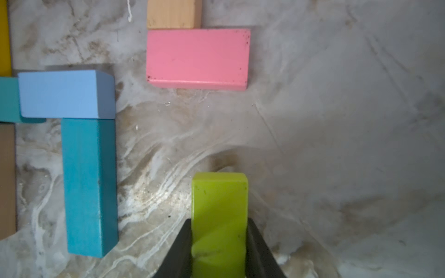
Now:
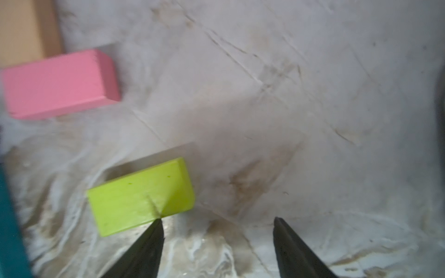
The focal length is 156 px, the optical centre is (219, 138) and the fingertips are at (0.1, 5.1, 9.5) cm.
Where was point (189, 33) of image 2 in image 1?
[346, 33]
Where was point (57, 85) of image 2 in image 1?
[199, 59]
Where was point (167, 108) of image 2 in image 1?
[294, 111]
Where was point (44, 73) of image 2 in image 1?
[190, 44]
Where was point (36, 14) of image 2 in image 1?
out of view
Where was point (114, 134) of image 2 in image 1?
[229, 123]
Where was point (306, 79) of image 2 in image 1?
out of view
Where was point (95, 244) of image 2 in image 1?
[180, 222]
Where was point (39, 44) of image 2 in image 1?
[192, 12]
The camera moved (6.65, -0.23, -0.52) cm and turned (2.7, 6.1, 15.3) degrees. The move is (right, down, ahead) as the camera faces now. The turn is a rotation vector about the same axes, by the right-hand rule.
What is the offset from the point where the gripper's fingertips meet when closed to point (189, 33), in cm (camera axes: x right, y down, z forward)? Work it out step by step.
Same point in image 1: (346, 33)
Lens distortion: small
With the camera's turn undone = (346, 33) rotated by (-2.7, -6.1, -15.3) degrees = (290, 25)
Parallax in x = 290 - 189 = 101 px
Pixels from centre = 290 - 219 = 71 px
Depth = (focal length × move right - pixels from centre × move ahead) / parallax = (156 × 6.65 - 71 × (-0.52)) / 101 = (1037.4 - (-36.92)) / 101 = 1074.32 / 101 = 10.6 cm
Right of the camera ≈ -2.0 cm
Down from the camera ≈ -6.6 cm
Offset = (right, down, depth) - fingertips = (-2.0, -6.6, 10.6) - (0.1, 5.1, 9.5) = (-2.1, -11.7, 1.1) cm
Is that point where the fingertips would close? no
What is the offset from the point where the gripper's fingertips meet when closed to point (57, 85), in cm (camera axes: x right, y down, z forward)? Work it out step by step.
Same point in image 1: (199, 59)
Lens distortion: small
With the camera's turn undone = (199, 59) rotated by (-2.7, -6.1, -15.3) degrees = (163, 76)
Parallax in x = 163 - 57 = 106 px
Pixels from centre = 163 - 219 = -56 px
Depth = (focal length × move right - pixels from centre × move ahead) / parallax = (156 × 6.65 - (-56) × (-0.52)) / 106 = (1037.4 - 29.12) / 106 = 1008.28 / 106 = 9.5 cm
Right of the camera ≈ -9.9 cm
Down from the camera ≈ -3.0 cm
Offset = (right, down, depth) - fingertips = (-9.9, -3.0, 9.5) - (0.1, 5.1, 9.5) = (-10.0, -8.1, 0.0) cm
Is that point where the fingertips would close? no
